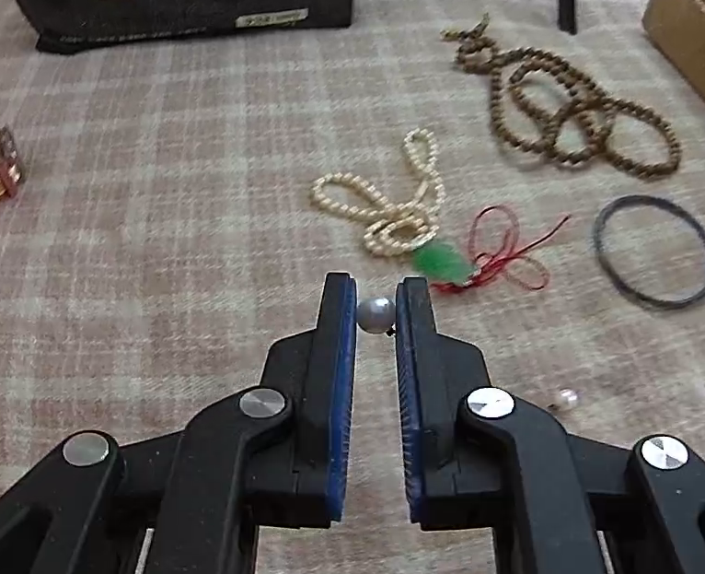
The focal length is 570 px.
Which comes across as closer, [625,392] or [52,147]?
[625,392]

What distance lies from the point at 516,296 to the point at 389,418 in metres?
0.079

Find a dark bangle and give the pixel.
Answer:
(655, 249)

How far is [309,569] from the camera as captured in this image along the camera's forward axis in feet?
0.601

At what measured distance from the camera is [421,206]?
262 millimetres

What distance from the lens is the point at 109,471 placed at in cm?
7.3

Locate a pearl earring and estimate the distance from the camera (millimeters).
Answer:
(374,314), 122 millimeters

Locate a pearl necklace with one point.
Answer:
[388,199]

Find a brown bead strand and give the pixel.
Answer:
[563, 111]

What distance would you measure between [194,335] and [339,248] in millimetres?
75

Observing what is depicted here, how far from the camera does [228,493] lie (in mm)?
69

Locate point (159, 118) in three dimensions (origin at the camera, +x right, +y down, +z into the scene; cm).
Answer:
(-10.9, -9.0, 29.5)

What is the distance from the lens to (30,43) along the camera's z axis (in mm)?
336

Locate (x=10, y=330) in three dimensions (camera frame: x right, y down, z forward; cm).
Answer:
(-15.0, 2.8, 22.0)

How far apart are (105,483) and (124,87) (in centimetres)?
29.9

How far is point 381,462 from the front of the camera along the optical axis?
20.5 cm

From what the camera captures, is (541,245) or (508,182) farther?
(508,182)

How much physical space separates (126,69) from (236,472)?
1.051 ft

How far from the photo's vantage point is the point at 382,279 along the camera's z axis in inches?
9.73

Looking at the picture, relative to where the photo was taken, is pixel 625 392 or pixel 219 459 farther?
pixel 625 392

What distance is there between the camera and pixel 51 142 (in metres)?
0.282
